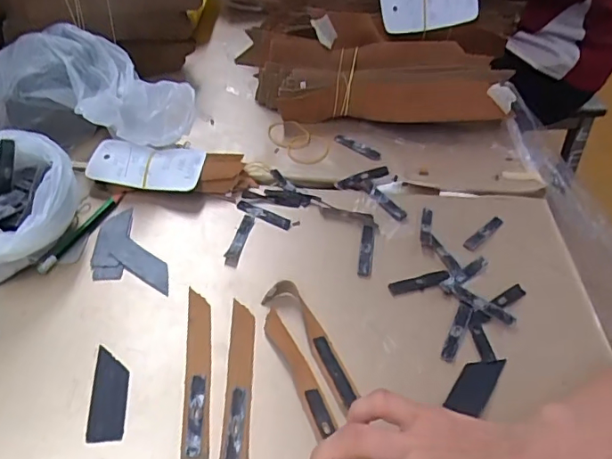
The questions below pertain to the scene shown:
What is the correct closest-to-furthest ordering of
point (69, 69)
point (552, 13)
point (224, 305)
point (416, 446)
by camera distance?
point (416, 446), point (224, 305), point (69, 69), point (552, 13)

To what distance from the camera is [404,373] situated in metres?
0.370

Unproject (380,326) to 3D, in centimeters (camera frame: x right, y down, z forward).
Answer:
(5.6, 7.3, 39.6)

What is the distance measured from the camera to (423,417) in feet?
0.917

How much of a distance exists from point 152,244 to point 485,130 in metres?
0.365

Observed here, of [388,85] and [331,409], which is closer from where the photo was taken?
[331,409]

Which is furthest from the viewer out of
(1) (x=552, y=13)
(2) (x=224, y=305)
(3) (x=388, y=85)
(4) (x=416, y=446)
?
(1) (x=552, y=13)

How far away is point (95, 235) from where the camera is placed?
0.428 metres

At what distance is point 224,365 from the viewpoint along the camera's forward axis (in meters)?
0.359

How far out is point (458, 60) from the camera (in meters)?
0.567

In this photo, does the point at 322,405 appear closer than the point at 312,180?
Yes

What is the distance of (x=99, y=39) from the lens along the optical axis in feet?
1.613

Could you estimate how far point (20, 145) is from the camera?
0.405 metres

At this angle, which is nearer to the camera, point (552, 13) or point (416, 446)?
point (416, 446)

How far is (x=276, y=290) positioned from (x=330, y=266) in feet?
0.187

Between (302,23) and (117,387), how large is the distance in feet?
1.365

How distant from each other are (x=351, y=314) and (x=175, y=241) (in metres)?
0.159

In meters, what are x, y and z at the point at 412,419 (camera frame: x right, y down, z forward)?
(0.055, 0.099, 0.280)

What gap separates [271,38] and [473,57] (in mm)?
225

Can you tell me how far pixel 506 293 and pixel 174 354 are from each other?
25.8 centimetres

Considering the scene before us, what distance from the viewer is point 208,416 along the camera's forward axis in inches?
13.10

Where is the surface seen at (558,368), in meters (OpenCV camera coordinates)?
(0.175, 0.097, 0.375)

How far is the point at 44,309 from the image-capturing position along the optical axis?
382 millimetres
